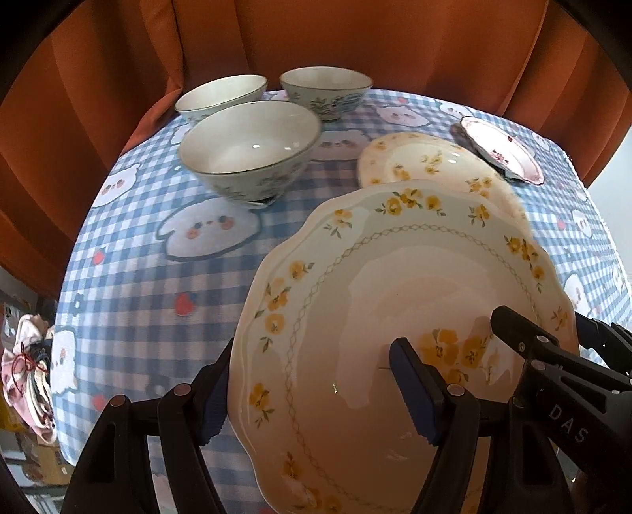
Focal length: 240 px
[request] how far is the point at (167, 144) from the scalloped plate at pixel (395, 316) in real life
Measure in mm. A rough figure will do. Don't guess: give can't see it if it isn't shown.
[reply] 397 millimetres.
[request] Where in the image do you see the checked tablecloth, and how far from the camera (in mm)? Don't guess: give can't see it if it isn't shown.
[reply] (157, 276), 191 millimetres
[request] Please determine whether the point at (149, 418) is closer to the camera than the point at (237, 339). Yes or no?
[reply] Yes.
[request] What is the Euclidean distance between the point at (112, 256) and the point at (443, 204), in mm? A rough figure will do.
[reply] 314 millimetres.
